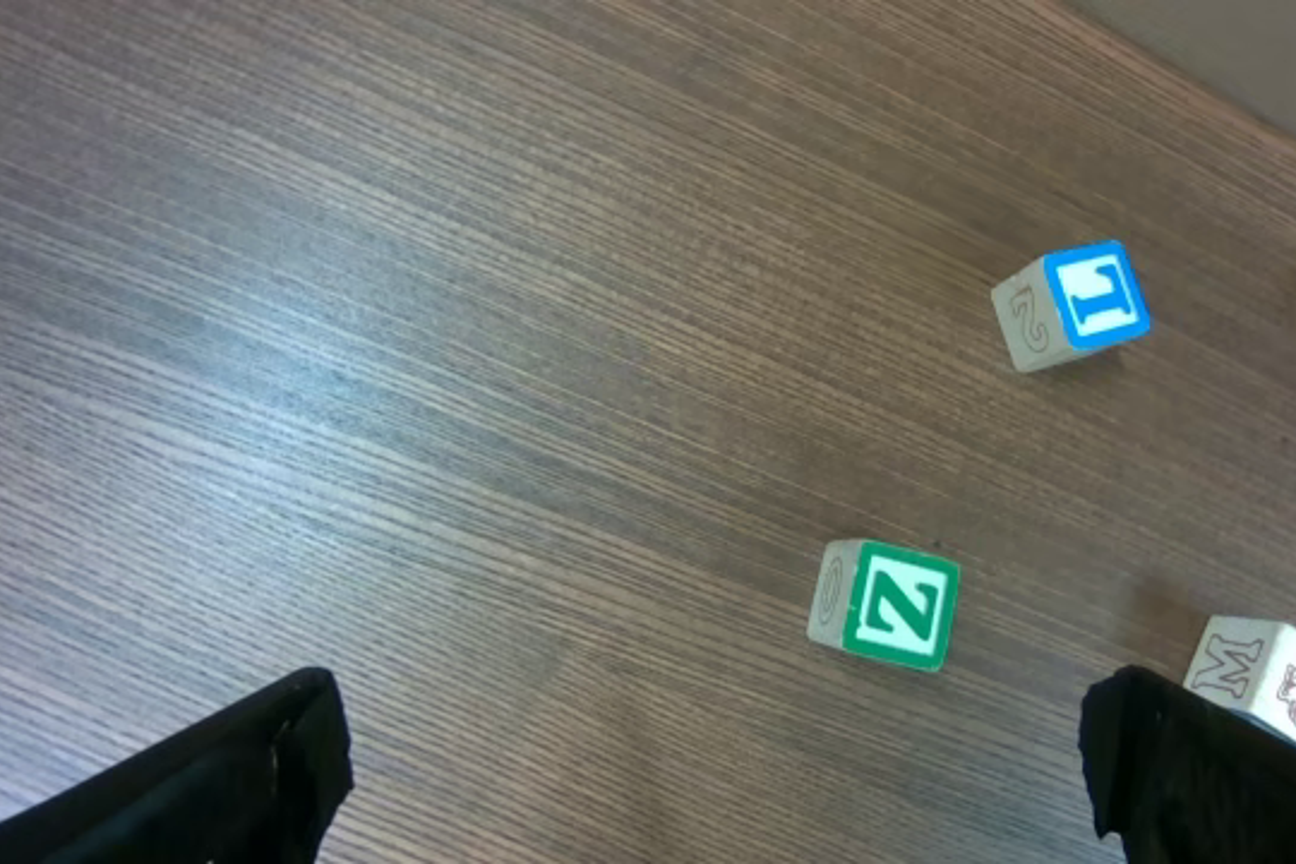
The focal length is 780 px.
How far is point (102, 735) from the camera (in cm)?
19.6
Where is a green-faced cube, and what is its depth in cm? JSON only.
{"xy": [884, 601], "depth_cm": 20.8}
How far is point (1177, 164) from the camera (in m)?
0.293
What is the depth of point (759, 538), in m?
0.237
